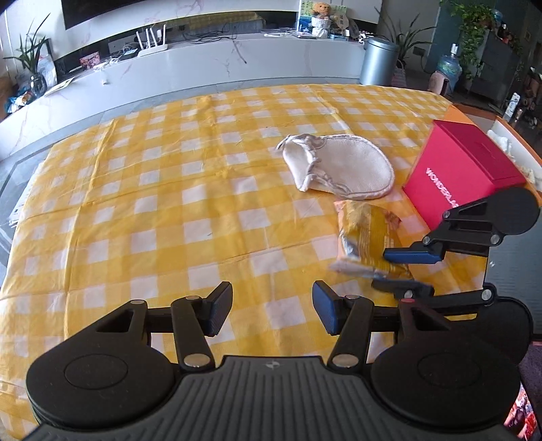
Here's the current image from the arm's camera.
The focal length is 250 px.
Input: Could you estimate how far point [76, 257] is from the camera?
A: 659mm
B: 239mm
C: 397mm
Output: B
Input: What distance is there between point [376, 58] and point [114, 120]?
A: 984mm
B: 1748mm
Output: B
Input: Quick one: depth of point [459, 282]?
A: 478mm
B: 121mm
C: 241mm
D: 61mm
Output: C
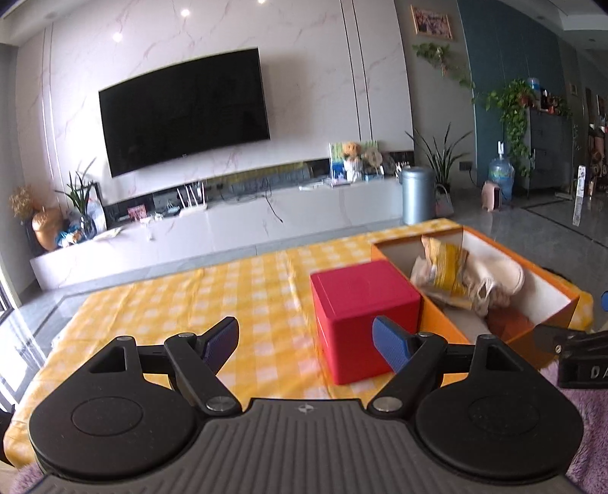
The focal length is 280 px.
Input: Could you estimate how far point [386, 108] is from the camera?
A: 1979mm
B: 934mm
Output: A
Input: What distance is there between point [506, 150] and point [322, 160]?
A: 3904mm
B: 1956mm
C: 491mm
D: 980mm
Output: B
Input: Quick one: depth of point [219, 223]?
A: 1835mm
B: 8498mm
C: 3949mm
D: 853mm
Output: A
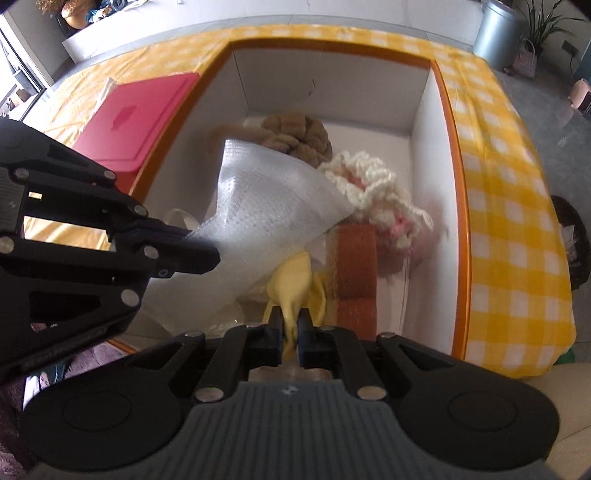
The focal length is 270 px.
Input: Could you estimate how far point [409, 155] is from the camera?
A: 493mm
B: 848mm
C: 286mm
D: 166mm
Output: C
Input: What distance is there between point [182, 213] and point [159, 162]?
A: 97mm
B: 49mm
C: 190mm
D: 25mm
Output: B
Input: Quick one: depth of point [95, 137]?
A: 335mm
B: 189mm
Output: B
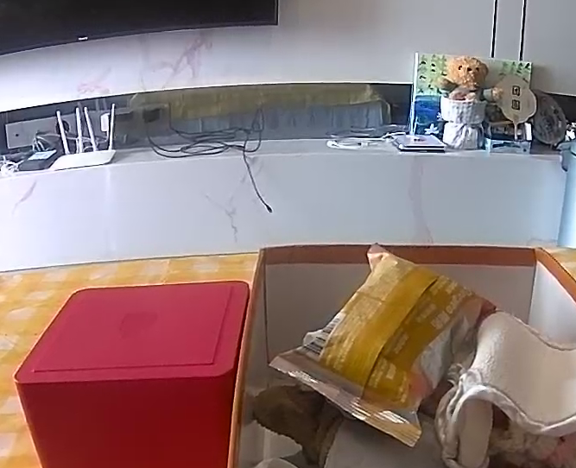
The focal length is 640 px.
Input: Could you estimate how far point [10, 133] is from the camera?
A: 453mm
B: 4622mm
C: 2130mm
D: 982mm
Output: C
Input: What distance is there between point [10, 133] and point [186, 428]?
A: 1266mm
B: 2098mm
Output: B
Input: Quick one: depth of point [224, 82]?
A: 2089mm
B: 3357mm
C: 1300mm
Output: A
